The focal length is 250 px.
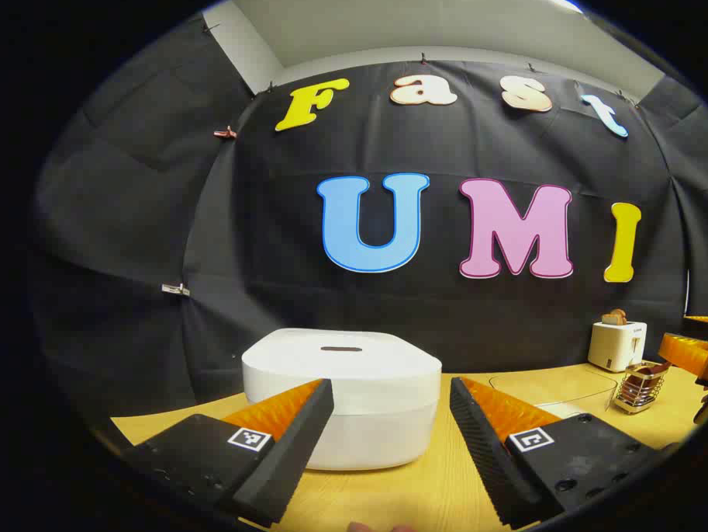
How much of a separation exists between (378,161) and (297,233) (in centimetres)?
36.1

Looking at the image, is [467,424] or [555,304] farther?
[555,304]

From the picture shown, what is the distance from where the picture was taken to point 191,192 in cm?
76.0

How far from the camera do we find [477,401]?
0.318 feet

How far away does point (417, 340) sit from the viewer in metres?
0.69

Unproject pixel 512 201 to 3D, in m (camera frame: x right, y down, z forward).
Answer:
(0.437, -0.212, 0.573)

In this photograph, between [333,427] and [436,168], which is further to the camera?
[436,168]

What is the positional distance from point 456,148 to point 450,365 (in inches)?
29.77

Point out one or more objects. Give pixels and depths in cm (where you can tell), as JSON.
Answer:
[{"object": "wire chopstick holder", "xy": [641, 388]}, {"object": "wooden table", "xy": [423, 495]}, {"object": "white rice cooker", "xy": [340, 394], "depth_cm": 20.3}, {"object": "white toaster", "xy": [616, 344]}, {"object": "clear box", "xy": [556, 387]}]

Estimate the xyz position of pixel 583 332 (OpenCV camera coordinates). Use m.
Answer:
(0.732, 0.251, 0.518)

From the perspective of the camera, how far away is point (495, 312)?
0.61 m

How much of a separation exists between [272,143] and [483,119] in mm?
776

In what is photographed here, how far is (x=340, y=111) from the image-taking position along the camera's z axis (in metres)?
0.76

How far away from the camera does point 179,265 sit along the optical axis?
71.4cm

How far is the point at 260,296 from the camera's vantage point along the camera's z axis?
0.83 m

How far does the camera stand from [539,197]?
0.54m

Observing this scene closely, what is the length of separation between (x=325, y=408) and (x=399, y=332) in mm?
598

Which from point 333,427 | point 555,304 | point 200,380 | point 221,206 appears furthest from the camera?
point 221,206
